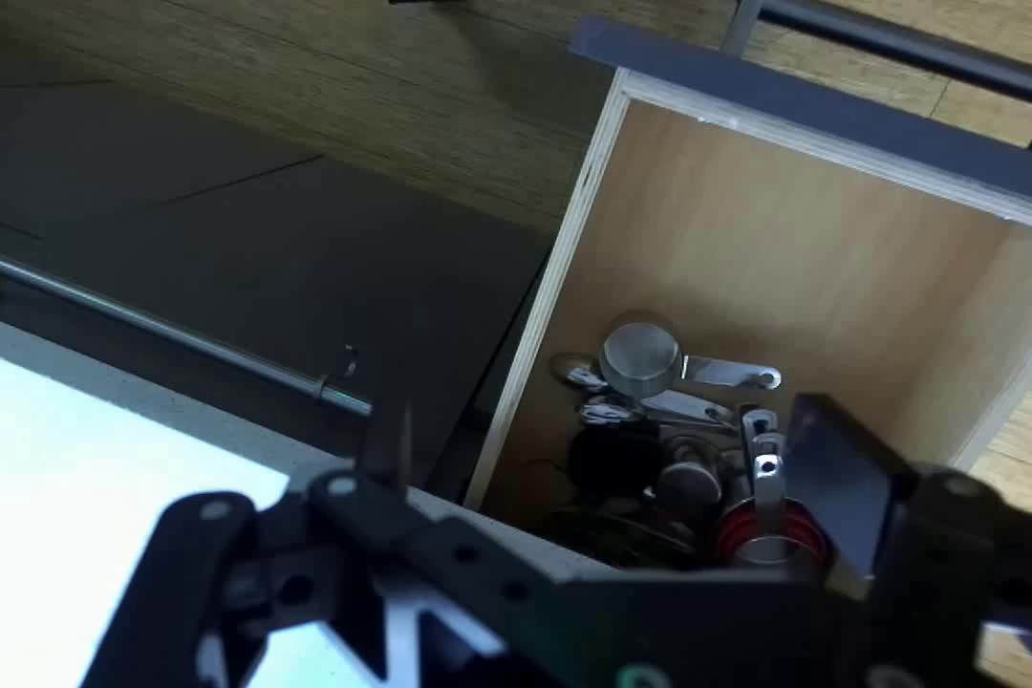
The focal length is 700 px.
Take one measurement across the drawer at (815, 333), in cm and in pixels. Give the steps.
Actual size ~ 26.0 cm
Endpoints: (545, 269), (1030, 384)
Apparent size = sqrt((1030 - 545)**2 + (384 - 269)**2) = 498 px
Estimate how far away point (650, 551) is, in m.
0.55
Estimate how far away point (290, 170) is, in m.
1.04
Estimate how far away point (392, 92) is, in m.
1.17
